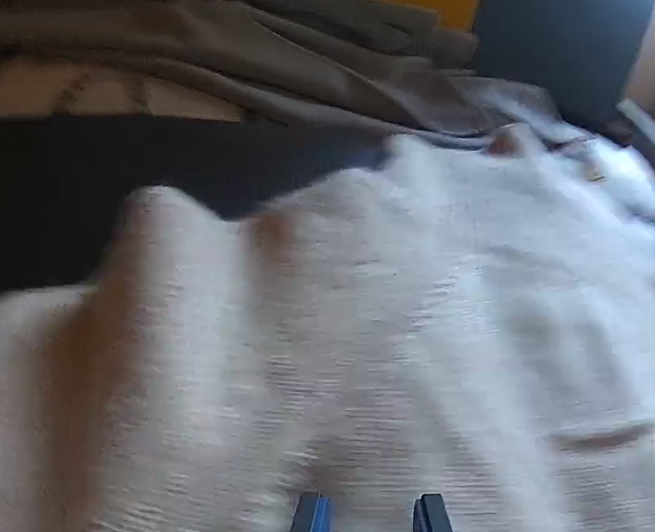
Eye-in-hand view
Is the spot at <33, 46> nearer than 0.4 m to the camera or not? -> no
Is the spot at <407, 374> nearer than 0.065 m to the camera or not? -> no
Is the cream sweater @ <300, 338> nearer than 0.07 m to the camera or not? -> no
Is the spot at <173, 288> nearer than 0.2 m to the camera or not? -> yes
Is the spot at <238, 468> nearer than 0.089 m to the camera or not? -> no
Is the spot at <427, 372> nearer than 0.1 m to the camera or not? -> no
